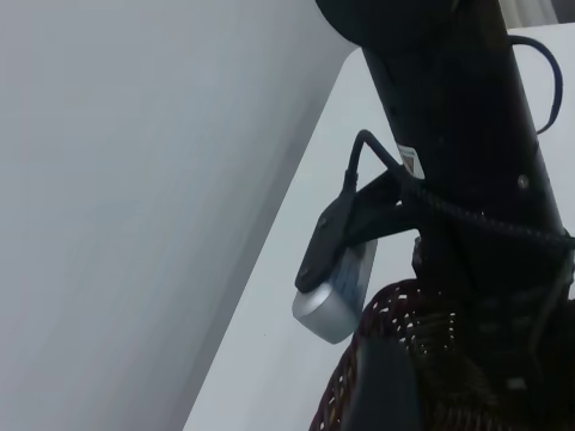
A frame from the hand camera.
The camera is separated from the point at <189, 202> by 74.0 centimeters.
From the camera, the point at <164, 117> is more distant than the point at <477, 182> by 37.3 centimeters.
The point at <92, 141> sits 63.0 centimeters from the camera.
The point at <105, 1> has a depth from the camera of 62.7 centimeters.
The camera sees the point at <245, 410> at a depth of 66.2 centimeters.
The point at <87, 235> is at a depth of 63.8 centimeters.
